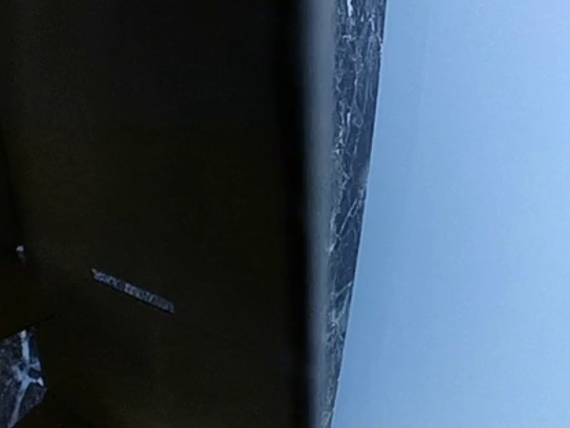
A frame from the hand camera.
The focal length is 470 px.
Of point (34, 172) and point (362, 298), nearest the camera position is point (34, 172).
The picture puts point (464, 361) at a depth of 490 millimetres.
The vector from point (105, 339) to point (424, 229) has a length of 395 millimetres.
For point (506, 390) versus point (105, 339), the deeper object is point (506, 390).
